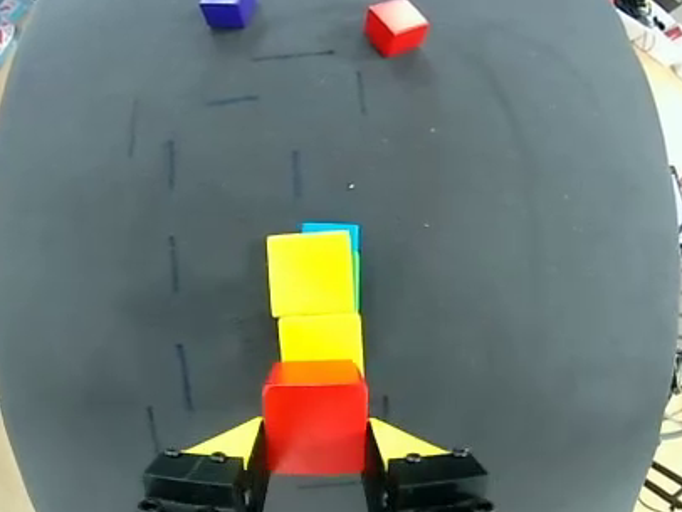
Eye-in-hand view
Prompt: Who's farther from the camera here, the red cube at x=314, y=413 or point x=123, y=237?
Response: point x=123, y=237

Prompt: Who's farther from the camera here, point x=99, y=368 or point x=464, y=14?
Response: point x=464, y=14

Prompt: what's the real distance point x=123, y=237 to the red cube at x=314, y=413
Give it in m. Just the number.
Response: 0.190

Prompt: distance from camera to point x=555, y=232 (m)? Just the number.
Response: 0.228

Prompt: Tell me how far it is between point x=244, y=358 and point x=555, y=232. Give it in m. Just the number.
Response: 0.236

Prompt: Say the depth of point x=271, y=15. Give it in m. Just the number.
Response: 0.222

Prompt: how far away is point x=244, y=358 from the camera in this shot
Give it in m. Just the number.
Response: 0.210

